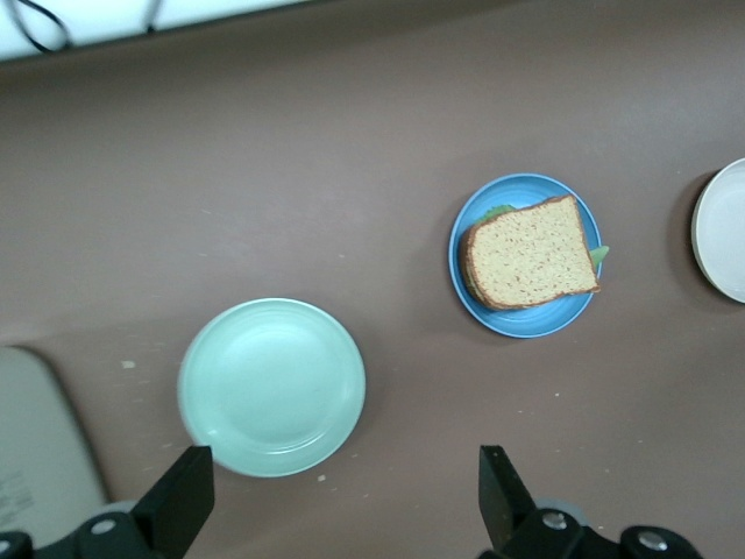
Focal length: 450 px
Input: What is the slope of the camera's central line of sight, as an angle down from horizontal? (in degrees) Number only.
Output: 81
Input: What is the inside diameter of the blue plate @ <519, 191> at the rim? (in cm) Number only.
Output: 19.2
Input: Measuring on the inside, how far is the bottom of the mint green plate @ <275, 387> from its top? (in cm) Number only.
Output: 1.7
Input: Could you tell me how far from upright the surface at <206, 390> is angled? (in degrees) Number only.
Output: 71
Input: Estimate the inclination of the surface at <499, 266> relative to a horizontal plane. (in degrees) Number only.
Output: 7
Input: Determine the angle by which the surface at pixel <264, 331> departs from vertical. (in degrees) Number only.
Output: 81
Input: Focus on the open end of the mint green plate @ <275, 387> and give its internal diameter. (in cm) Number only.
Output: 18.8
